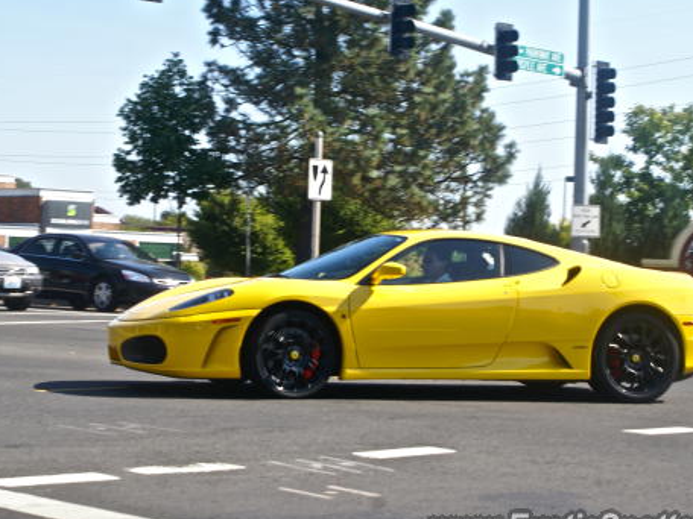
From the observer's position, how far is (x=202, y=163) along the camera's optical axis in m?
43.6

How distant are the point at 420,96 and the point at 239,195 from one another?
23.9 feet

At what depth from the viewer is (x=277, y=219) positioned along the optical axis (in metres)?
55.2

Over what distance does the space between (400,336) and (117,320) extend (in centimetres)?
212

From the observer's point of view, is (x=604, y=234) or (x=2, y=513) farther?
(x=604, y=234)

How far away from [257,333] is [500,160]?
38.6m

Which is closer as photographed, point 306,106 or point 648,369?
point 648,369

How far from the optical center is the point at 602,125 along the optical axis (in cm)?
2505

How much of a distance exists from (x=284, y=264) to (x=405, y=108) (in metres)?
12.3

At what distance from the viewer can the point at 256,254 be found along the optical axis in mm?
55579

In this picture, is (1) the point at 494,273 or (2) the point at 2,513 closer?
(2) the point at 2,513

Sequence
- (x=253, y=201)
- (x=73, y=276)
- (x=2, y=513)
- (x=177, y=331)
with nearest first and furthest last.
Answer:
1. (x=2, y=513)
2. (x=177, y=331)
3. (x=73, y=276)
4. (x=253, y=201)

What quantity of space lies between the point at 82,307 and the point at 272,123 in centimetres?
1867

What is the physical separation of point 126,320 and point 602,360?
12.1 ft

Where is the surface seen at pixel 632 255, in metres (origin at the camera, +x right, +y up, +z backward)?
(11.88, 0.16, -57.88)

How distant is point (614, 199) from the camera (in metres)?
62.7

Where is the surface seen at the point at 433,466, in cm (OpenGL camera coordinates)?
(45, -108, -722)

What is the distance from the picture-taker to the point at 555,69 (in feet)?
77.6

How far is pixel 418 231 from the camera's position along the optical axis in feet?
36.1

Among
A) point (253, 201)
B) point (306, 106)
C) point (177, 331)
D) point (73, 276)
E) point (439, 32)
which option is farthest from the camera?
point (253, 201)

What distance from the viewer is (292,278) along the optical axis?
34.2 feet

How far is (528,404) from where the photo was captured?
1058 centimetres

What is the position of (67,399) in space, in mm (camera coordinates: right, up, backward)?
(-1939, -978, -9604)
